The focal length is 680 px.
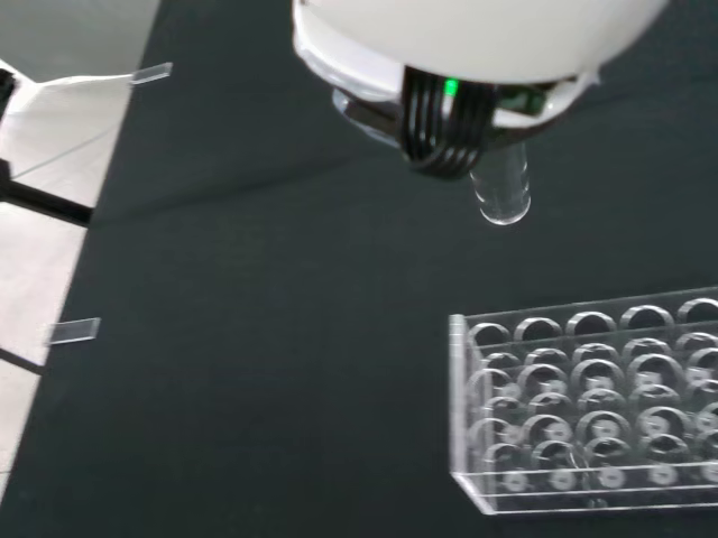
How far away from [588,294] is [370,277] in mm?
142

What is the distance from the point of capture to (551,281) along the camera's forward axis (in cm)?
42.0

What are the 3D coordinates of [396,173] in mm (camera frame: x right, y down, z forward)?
(26, -73, 510)

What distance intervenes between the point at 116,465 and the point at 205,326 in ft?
0.357

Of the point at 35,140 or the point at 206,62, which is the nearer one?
the point at 206,62

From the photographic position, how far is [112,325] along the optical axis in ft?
1.730

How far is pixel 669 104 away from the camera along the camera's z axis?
46.0 cm

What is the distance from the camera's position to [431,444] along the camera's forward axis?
1.290 ft

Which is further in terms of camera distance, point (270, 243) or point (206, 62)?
point (206, 62)

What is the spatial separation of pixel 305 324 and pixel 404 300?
71mm

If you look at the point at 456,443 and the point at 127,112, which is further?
the point at 127,112

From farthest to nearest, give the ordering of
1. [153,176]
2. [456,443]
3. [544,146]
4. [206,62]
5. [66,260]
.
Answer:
[66,260] → [206,62] → [153,176] → [544,146] → [456,443]

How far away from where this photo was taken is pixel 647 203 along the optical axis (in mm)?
427

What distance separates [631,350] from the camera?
15.00 inches

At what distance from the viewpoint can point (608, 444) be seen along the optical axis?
358 mm

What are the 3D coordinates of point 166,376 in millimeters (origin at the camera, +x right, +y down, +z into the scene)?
(-138, 75, 485)

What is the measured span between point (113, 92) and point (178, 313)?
1273 millimetres

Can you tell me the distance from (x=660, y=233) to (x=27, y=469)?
0.449 m

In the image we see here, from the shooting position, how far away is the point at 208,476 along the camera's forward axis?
0.431 m

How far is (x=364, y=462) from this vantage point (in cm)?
40.1

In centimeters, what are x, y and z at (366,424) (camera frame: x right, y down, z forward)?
(0.2, 9.3, 41.3)

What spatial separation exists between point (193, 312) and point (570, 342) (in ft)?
0.882

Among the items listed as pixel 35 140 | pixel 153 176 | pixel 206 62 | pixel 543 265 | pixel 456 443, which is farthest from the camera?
pixel 35 140
